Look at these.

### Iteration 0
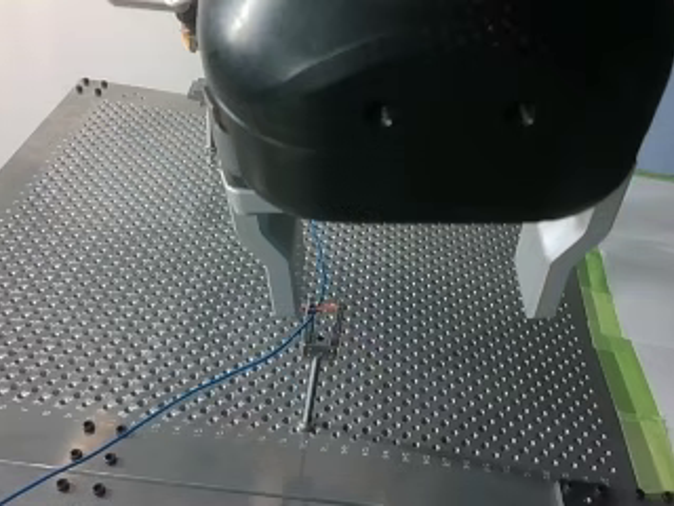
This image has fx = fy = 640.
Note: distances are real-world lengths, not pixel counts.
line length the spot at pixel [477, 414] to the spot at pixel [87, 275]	18.3 inches
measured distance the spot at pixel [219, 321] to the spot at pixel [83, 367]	5.8 inches
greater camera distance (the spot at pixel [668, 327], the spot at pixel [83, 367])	The spot at pixel [668, 327]

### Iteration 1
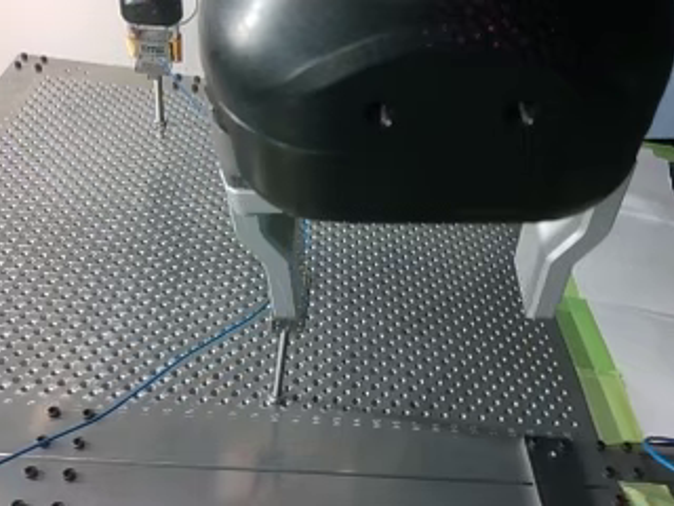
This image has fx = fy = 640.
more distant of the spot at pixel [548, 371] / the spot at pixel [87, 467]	The spot at pixel [548, 371]
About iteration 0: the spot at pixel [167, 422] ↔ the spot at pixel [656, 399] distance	20.9 inches
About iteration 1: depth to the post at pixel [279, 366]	23.6 inches
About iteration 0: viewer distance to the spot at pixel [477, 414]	26.0 inches
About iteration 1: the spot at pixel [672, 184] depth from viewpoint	43.6 inches
